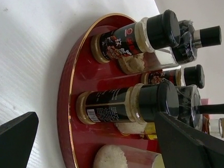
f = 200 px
The real-world distance between the red tray seen at <64, 106> and the black-capped bottles seen at <131, 102> is approximately 66 millimeters.
Between the black-capped bottles seen at <131, 102> and the spot at pixel <138, 6>, the one lying at greater depth is the spot at pixel <138, 6>.
Of the spot at pixel <87, 12> and the red tray seen at <64, 106>, the camera is farther from the spot at pixel <87, 12>.
The spot at pixel <206, 16> lies at roughly 545 millimeters from the camera.
As the crow flies, the spot at pixel <138, 6> to the spot at pixel <206, 16> is 223 millimeters.
The real-world distance between the spot at pixel <139, 23> and the spot at pixel <87, 12> is approximately 84 millimeters.
In this image, the depth of the spot at pixel <215, 21> is roughly 548 millimeters.
From where the picture was taken, the spot at pixel <75, 22> is about 253 millimeters away.
